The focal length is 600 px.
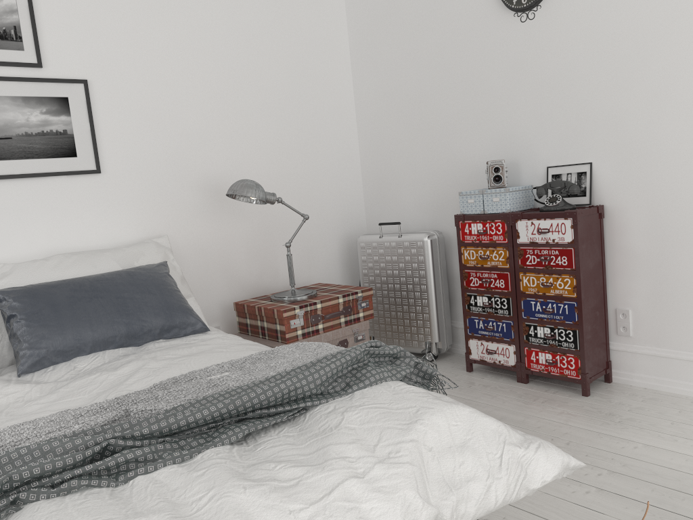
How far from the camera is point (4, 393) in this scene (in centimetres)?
215

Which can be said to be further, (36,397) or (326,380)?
(36,397)

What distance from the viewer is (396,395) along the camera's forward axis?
1772mm

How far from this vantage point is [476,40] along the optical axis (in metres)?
3.49

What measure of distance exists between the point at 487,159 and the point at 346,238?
1225mm

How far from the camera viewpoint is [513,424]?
2753mm

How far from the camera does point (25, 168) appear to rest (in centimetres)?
296

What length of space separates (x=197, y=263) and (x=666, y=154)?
2.56 meters

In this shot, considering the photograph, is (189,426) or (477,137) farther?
(477,137)

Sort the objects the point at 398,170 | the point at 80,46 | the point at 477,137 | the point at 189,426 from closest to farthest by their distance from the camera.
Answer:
the point at 189,426
the point at 80,46
the point at 477,137
the point at 398,170

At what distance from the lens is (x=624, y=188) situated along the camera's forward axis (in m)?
2.98

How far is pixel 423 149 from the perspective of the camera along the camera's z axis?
12.9 ft

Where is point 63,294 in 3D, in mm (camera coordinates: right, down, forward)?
(-1226, 148, 2598)

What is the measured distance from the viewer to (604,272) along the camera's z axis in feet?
10.1

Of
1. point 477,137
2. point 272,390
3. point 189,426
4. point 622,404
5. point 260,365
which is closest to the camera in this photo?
point 189,426

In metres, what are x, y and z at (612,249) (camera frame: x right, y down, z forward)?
(1.36, -0.05, 3.07)

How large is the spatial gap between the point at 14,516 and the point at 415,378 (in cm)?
120

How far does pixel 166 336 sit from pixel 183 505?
5.01ft

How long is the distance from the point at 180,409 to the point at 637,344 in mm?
2360

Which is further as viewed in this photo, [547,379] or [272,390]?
[547,379]

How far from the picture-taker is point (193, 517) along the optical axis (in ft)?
4.11

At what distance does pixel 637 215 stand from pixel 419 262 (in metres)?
1.28

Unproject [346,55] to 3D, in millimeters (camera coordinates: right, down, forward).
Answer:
(2, -1464, 4292)
